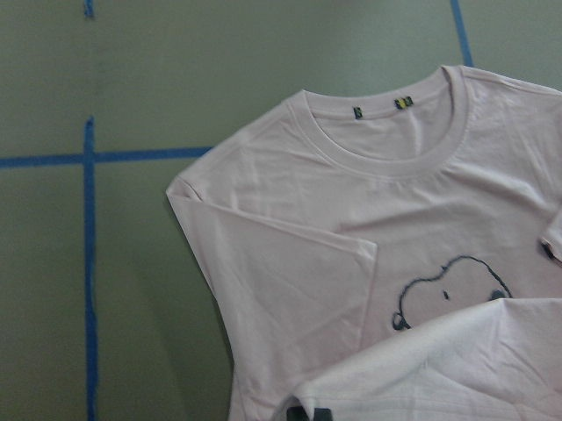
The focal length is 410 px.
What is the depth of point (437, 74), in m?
0.439
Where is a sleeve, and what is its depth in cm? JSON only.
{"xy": [290, 284], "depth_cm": 37.8}
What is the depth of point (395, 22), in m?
0.447
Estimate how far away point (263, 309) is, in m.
0.372
